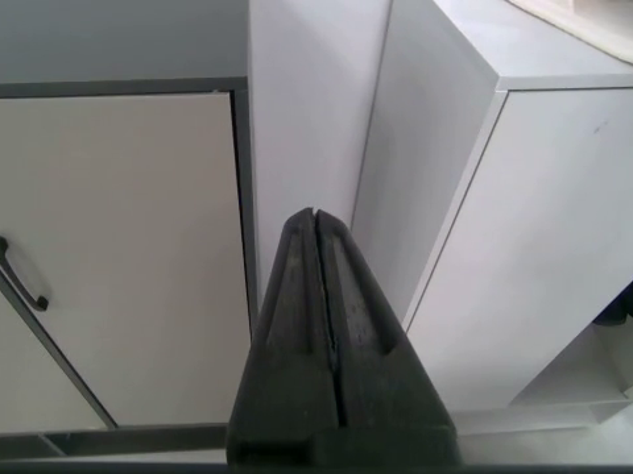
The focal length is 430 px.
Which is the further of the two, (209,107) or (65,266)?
(65,266)

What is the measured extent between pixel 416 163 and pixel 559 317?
27.1cm

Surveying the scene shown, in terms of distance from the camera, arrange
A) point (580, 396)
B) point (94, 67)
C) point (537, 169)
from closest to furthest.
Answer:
point (94, 67) → point (537, 169) → point (580, 396)

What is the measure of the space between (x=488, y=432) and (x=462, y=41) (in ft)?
2.488

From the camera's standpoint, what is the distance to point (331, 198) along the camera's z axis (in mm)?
700

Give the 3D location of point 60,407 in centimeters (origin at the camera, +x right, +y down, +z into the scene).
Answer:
(-36.6, 24.4, 57.8)

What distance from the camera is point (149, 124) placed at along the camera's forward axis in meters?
0.281

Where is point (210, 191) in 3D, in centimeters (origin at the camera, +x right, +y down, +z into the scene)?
(-8.3, -3.5, 32.9)

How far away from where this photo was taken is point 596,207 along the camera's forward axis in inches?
15.53

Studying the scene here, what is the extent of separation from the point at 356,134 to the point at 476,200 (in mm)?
285

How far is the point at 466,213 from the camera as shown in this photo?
0.378 meters

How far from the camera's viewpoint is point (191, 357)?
20.28 inches

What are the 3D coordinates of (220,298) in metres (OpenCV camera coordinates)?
(-0.098, 0.063, 0.432)

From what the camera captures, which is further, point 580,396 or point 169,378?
point 580,396

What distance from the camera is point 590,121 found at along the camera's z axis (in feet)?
1.063

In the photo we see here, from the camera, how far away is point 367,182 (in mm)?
636

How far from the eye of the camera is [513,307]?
0.503 meters

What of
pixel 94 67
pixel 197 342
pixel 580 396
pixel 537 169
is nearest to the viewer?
pixel 94 67

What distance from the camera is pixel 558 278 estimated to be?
1.544ft

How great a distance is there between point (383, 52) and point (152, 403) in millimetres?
570

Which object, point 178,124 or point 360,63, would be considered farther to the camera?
point 360,63

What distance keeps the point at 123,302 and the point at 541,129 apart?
0.394m

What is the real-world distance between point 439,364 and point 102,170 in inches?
19.08
